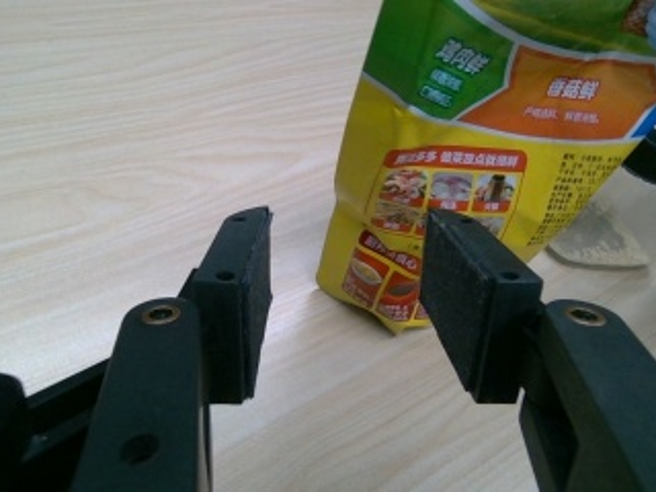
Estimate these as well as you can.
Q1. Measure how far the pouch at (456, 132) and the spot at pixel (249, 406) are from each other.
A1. 124 millimetres

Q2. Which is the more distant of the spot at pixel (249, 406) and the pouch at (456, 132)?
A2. the spot at pixel (249, 406)

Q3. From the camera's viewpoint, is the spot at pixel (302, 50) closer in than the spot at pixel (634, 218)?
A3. no

